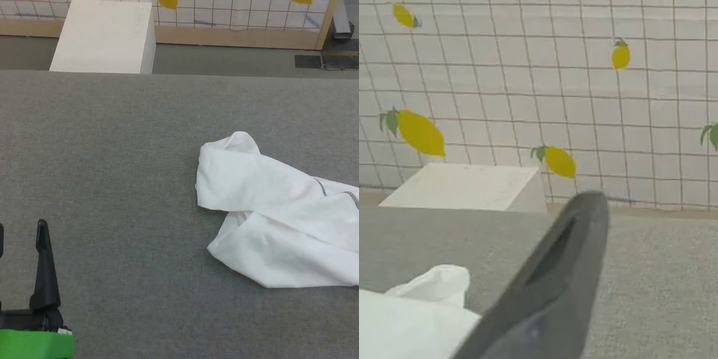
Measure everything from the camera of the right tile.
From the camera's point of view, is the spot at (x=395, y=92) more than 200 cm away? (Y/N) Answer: N
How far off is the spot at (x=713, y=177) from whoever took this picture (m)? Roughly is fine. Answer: roughly 0.95 m
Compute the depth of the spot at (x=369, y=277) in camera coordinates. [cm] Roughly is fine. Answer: roughly 46 cm
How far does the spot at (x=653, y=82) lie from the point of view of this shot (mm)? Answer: roughly 912 mm
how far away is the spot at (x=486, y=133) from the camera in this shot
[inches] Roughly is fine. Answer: roughly 43 in
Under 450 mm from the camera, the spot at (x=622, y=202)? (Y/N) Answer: N
